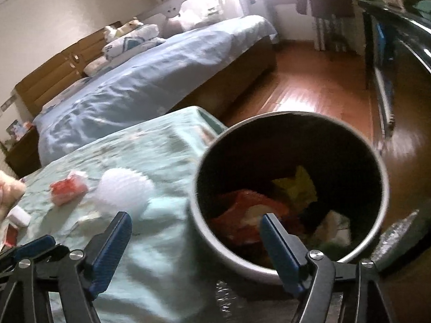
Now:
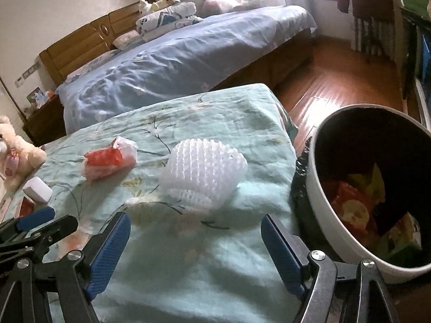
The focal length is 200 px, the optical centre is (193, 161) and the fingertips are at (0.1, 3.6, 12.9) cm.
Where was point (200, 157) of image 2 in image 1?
[113, 182]
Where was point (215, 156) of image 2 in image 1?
[123, 180]
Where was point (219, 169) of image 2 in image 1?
[125, 190]
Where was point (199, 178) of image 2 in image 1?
[113, 199]
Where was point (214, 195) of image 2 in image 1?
[127, 210]
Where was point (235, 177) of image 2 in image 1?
[139, 196]
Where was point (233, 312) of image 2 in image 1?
[137, 296]
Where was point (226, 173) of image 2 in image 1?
[131, 194]
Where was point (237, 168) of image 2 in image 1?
[139, 188]
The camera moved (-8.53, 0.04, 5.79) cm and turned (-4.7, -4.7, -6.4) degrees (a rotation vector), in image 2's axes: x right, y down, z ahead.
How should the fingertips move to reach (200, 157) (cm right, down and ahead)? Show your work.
Match in image 1: (113, 182)
Lens distortion: too large to triangulate
Estimated depth ≈ 17.7 cm
Right of the camera = (x − centre x) × depth / focal length = (200 − 193) × 17.7 / 200 = 0.6 cm
Down from the camera = (y − centre y) × depth / focal length = (157 − 161) × 17.7 / 200 = -0.4 cm
Offset = (right, down, depth) − fingertips = (0.6, -0.4, 17.7) − (0.1, 3.6, 12.9) = (0.5, -4.0, 4.8) cm
If I closed now, would that point be between the fingertips? no
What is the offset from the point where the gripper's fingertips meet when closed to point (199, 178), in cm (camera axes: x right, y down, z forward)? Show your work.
Match in image 1: (113, 199)
Lens distortion: too large to triangulate
Estimated depth ≈ 16.5 cm
Right of the camera = (x − centre x) × depth / focal length = (199 − 193) × 16.5 / 200 = 0.5 cm
Down from the camera = (y − centre y) × depth / focal length = (178 − 161) × 16.5 / 200 = 1.4 cm
Offset = (right, down, depth) − fingertips = (0.5, 1.4, 16.5) − (0.1, 3.6, 12.9) = (0.4, -2.2, 3.6) cm
If I closed now, would that point be between the fingertips? no
